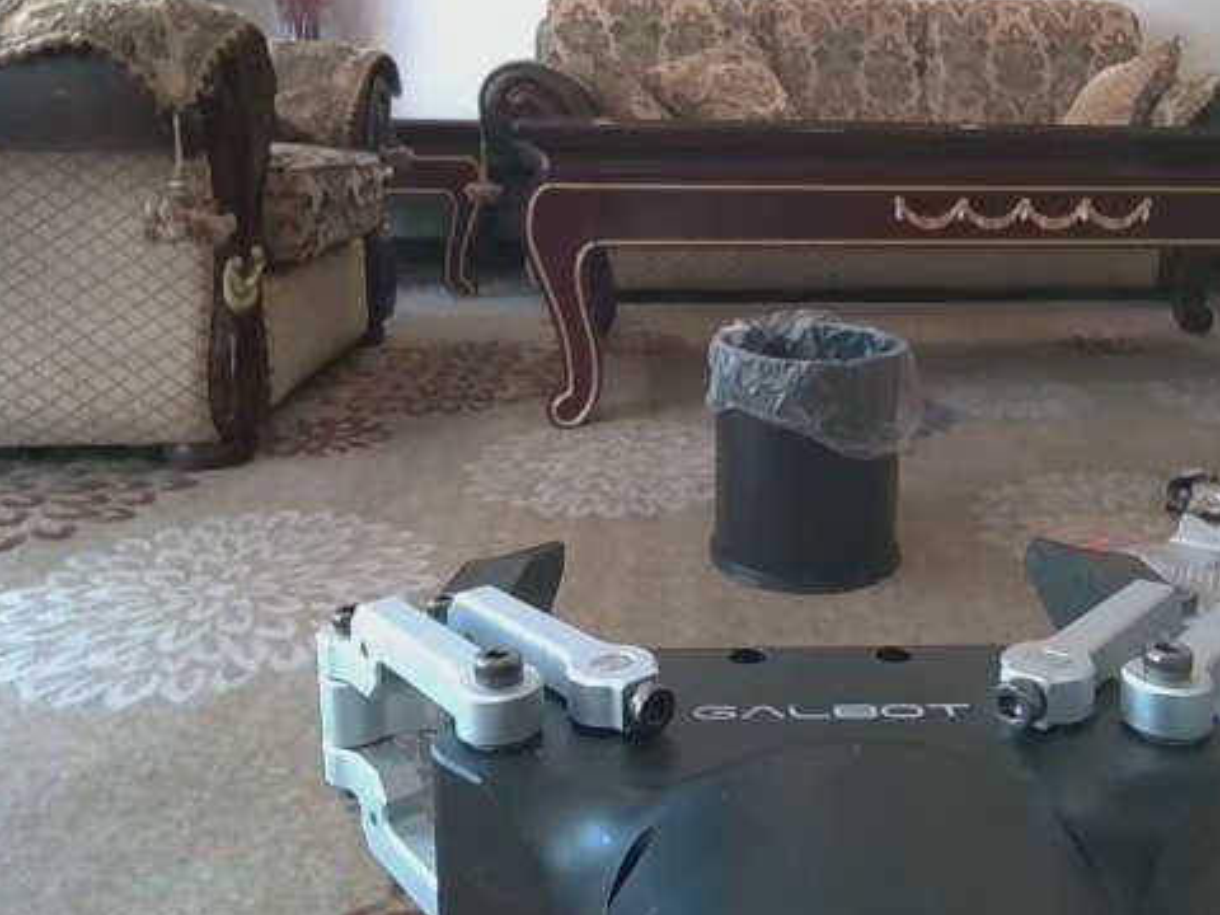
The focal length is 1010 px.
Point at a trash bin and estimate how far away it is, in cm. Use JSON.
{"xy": [812, 392], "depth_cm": 104.4}
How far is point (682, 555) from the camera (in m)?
1.20
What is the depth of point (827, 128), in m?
1.51
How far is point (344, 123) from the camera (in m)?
2.04
